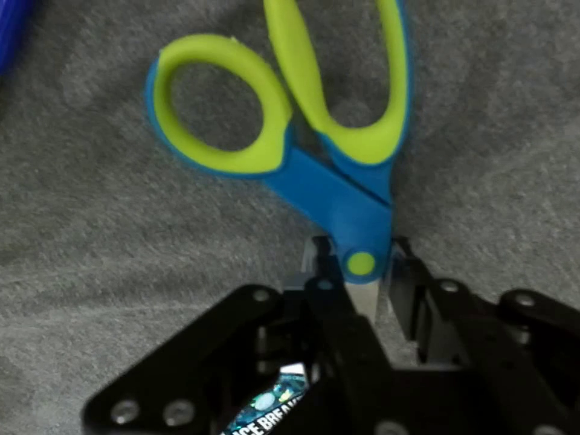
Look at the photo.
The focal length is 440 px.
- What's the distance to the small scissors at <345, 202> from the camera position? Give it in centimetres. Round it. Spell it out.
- fifteen centimetres
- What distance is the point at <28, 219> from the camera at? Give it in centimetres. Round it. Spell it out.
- twenty centimetres
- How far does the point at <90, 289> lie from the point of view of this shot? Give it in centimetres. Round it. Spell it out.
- twenty-one centimetres
